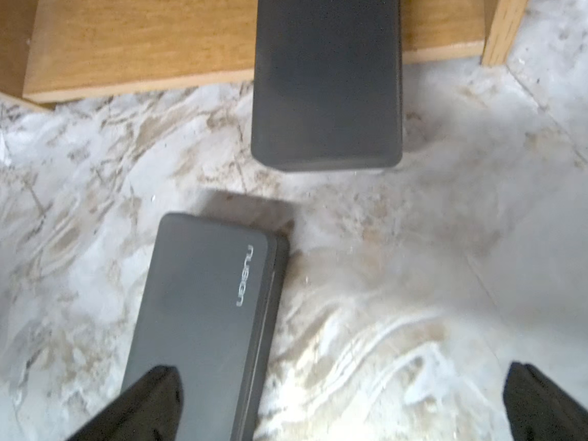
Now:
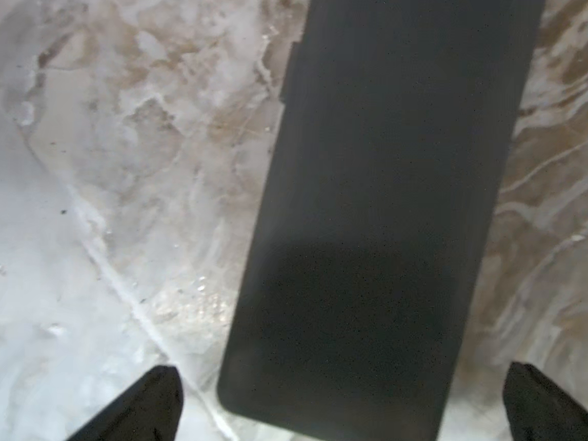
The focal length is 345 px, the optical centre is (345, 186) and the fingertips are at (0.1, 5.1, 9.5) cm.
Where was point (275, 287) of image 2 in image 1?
out of view
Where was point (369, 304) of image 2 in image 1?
out of view
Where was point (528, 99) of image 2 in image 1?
[283, 400]
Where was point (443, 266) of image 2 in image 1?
out of view
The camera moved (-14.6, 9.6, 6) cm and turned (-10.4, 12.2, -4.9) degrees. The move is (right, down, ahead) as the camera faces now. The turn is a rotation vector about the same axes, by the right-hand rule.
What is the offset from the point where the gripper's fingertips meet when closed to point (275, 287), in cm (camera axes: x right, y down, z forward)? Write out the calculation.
Match in image 1: out of view, so can't triangulate
Depth by eye ≈ 10.3 cm
Right of the camera ≈ -2.1 cm
Down from the camera ≈ 2.8 cm
Offset = (right, down, depth) - fingertips = (-2.1, 2.8, 10.3) - (0.1, 5.1, 9.5) = (-2.2, -2.3, 0.8) cm
Between the fingers? no
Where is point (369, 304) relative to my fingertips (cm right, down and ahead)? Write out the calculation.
Match in image 1: out of view, so can't triangulate
Depth by eye ≈ 10.2 cm
Right of the camera ≈ 0.7 cm
Down from the camera ≈ 3.3 cm
Offset = (right, down, depth) - fingertips = (0.7, 3.3, 10.2) - (0.1, 5.1, 9.5) = (0.6, -1.8, 0.7) cm
Between the fingers? maybe
